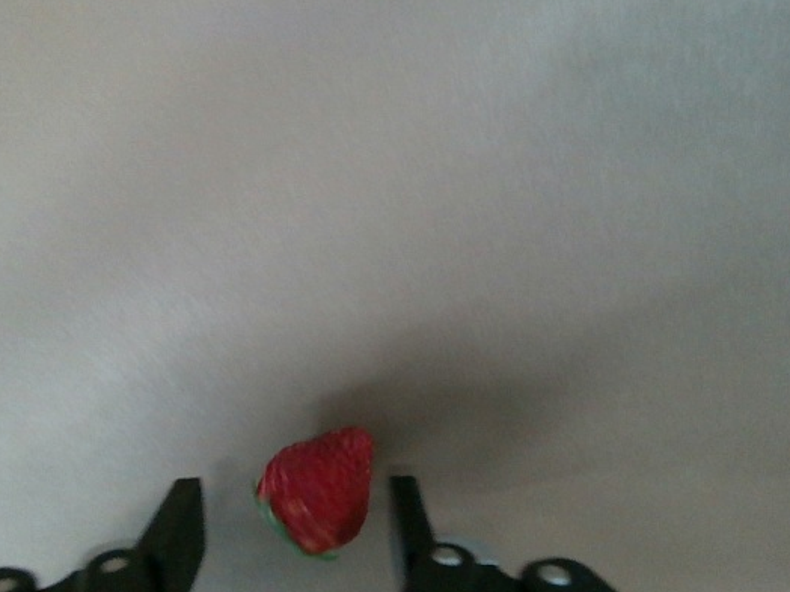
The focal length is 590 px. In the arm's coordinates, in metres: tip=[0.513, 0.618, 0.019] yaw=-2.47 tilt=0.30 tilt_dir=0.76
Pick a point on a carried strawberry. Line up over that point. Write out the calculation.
Carried strawberry: at (315, 484)
Spot straight below the gripper: (295, 503)
Gap right in the image ≈ 0.013 m
Gap up in the image ≈ 0.016 m
Image right, in the arm's axes = (cos(yaw), sin(yaw)) = (cos(-2.47), sin(-2.47)) = (-0.783, -0.622)
Image up, in the arm's axes = (-sin(yaw), cos(yaw)) = (0.622, -0.783)
Move = gap right × image right + gap up × image up = 0.013 × (-0.783, -0.622) + 0.016 × (0.622, -0.783) = (0.000, -0.021) m
Goal = tip + move = (0.513, 0.618) + (0.000, -0.021) = (0.513, 0.597) m
Distance to move = √(0.000² + (-0.021)²) = 0.021 m
Lined up to begin with (within 0.02 m)? 0.021 ≥ 0.02, so no
